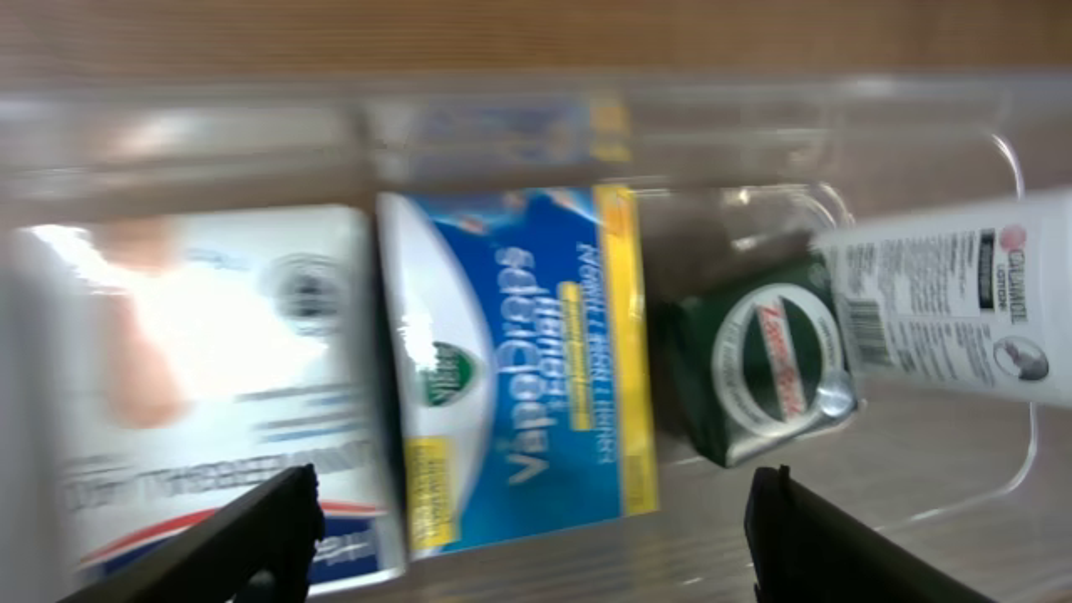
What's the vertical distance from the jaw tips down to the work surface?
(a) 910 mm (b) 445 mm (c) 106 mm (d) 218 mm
c
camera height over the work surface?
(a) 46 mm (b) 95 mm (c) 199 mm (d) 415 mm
c
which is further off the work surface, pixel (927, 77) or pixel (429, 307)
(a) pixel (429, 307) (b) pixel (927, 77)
a
